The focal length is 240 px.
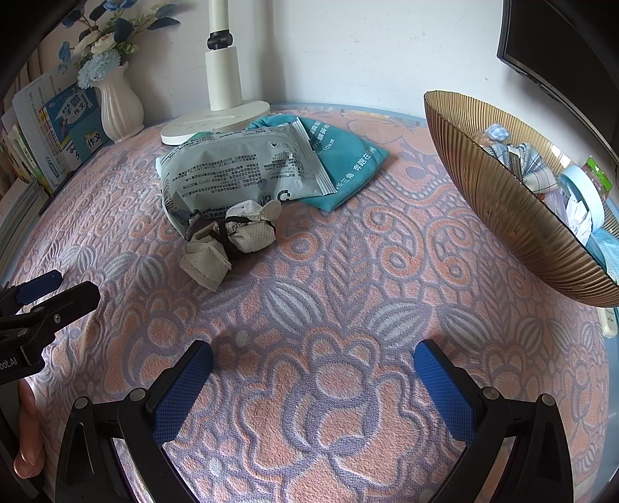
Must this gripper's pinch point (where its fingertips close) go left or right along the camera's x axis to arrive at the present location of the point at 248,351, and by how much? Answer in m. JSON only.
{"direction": "left", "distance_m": 0.032}

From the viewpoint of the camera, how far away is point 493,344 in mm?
105

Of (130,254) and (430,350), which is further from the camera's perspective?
(130,254)

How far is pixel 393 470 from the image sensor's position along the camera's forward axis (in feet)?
0.250

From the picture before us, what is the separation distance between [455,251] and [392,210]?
0.176 feet

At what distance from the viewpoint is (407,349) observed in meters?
0.109

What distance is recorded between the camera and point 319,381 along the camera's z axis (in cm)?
10.2

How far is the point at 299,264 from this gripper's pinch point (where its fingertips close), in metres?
0.043

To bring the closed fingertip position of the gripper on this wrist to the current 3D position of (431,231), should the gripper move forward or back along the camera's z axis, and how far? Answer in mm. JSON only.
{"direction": "forward", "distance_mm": 21}

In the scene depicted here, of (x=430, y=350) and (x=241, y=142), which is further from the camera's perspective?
(x=241, y=142)

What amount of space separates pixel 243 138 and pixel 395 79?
0.992 ft

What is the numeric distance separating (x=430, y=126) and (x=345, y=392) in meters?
0.180

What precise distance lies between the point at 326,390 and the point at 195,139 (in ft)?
0.596

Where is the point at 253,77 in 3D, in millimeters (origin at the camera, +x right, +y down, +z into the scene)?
(-99, -332, 293)

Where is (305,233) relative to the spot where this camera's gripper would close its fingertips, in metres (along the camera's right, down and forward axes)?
(-0.005, -0.062, 0.020)

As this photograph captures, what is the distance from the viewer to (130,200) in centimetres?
18.3

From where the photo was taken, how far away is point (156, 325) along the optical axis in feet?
0.378

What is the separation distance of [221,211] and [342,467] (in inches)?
6.24

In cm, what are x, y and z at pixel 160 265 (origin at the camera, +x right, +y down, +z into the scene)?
(-10.2, -0.5, 13.8)

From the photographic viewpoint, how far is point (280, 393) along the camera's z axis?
0.325 feet

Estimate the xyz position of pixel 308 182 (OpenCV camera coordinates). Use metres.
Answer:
(-0.002, -0.063, 0.158)

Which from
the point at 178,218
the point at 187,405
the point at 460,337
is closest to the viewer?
the point at 187,405

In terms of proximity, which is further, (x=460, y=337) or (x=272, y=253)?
(x=272, y=253)

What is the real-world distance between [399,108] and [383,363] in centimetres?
39.5

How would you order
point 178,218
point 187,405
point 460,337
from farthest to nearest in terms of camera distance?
point 178,218
point 460,337
point 187,405

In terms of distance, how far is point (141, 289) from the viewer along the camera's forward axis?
0.418ft

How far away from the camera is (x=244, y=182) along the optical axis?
0.475ft
